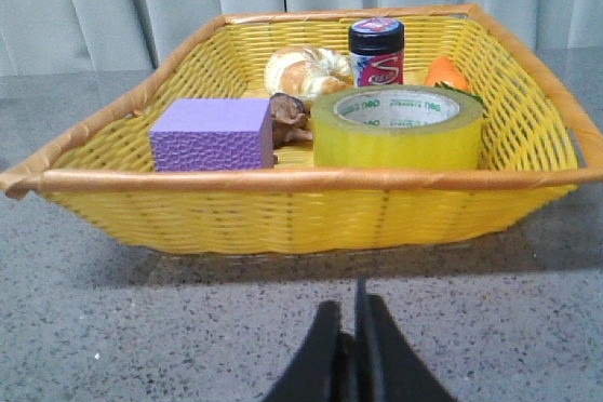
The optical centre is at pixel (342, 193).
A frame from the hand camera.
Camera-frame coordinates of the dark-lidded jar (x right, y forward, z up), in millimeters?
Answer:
(28, 440, 117)
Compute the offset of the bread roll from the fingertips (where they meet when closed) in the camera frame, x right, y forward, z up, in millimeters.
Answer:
(-35, 365, 145)
